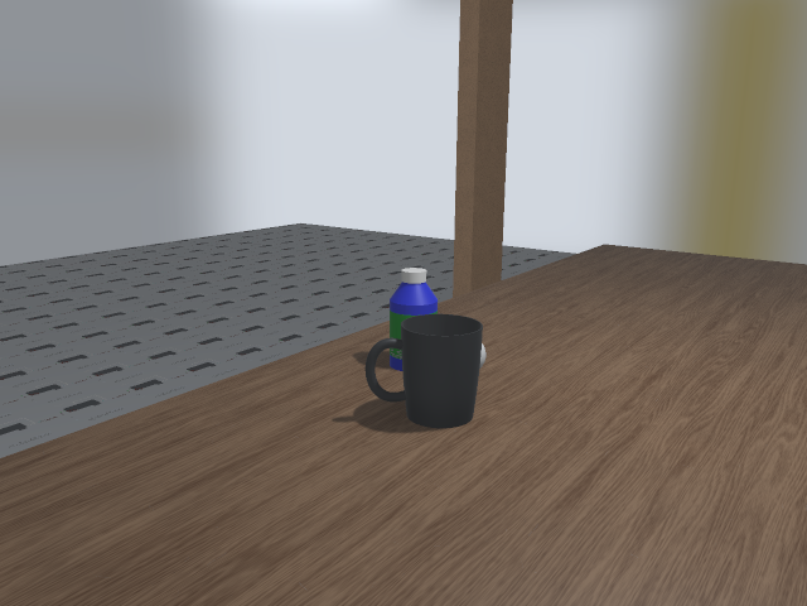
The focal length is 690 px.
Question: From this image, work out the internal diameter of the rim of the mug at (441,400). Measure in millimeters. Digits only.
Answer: 78

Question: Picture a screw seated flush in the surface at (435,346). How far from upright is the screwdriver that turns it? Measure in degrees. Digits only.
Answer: 89

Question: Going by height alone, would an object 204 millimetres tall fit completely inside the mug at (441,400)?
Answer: no

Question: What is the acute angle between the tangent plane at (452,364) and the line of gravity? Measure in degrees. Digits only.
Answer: 3

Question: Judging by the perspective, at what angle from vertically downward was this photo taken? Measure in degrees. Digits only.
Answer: 76

